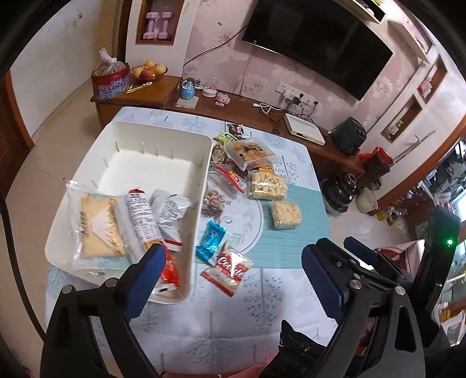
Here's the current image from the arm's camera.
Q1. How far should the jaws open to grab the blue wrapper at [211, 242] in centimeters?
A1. In reality, the blue wrapper at [211, 242] is 3.7 centimeters wide.

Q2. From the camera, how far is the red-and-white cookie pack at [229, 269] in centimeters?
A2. The red-and-white cookie pack at [229, 269] is at a depth of 32.3 centimeters.

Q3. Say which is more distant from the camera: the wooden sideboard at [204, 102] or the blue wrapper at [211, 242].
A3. As for the wooden sideboard at [204, 102] and the blue wrapper at [211, 242], the farther away is the wooden sideboard.

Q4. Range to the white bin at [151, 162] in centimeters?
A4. The distance from the camera to the white bin at [151, 162] is 40.4 centimeters.

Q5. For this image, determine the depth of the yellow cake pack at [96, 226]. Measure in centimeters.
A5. The yellow cake pack at [96, 226] has a depth from the camera of 23.3 centimeters.

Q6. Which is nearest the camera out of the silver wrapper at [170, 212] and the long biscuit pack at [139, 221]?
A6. Of the silver wrapper at [170, 212] and the long biscuit pack at [139, 221], the shallower in depth is the long biscuit pack.

